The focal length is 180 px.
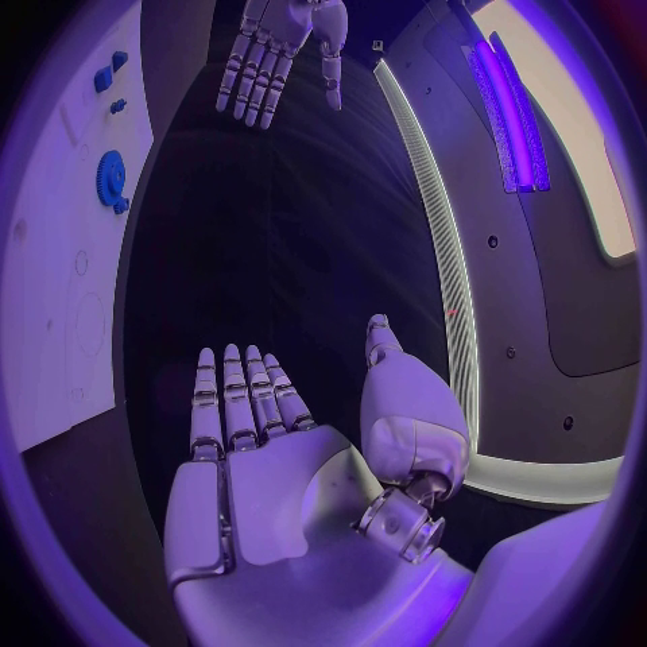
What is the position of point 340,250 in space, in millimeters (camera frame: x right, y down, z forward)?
(98, -261, 782)

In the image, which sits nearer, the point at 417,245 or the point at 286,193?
the point at 286,193

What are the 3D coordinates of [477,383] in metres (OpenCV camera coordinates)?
(1.279, 0.388, 1.091)

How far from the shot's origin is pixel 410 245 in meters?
1.208

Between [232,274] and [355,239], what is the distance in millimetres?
606

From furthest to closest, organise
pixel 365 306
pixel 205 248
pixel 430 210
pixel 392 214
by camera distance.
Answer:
pixel 430 210
pixel 392 214
pixel 365 306
pixel 205 248

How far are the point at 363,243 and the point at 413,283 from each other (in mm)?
496

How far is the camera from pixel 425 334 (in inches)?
44.54

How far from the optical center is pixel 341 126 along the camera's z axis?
3.359 feet

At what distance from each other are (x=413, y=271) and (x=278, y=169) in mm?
1009

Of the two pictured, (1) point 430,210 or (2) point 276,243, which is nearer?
(2) point 276,243

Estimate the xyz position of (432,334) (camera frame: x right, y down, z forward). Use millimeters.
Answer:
(836, 70, 1184)

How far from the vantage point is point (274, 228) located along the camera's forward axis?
611 millimetres

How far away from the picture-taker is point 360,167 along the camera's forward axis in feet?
3.387

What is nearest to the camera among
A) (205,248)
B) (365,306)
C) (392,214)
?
(205,248)

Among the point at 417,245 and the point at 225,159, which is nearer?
the point at 225,159

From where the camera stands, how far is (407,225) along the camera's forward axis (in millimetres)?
1245

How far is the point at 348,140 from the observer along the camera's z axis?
1.026 m

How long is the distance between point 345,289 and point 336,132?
941 mm

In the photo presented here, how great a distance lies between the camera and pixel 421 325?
1.116 m

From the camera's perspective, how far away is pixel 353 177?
965 mm

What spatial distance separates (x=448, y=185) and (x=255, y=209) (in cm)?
190.7

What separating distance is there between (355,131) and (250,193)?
1125 mm
